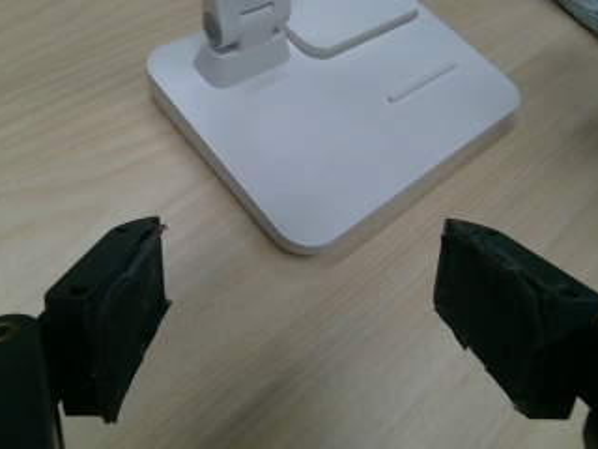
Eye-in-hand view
Depth estimate for the spot at pixel column 511, row 58, please. Tell me briefly.
About 26.8 centimeters.
Find the depth of the spot at pixel column 118, row 195. Tell me briefly.
Somewhere near 16.4 centimeters.
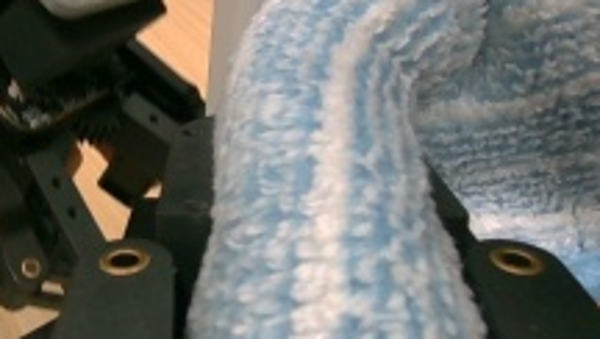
Depth estimate for the spot at pixel column 273, row 198, please. Tell me briefly.
About 7.1 centimeters.
Find the depth of the spot at pixel column 51, row 315. Tell me briefly.
Somewhere near 32.3 centimeters.
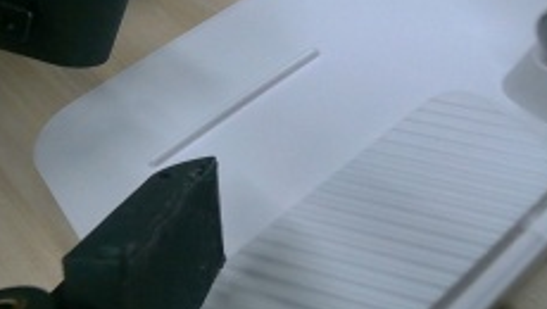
Depth estimate for the spot at pixel column 229, row 129, please. Tell me briefly.
About 14.3 centimeters.
Find the depth of the spot at pixel column 117, row 48. Tell me briefly.
Somewhere near 19.2 centimeters.
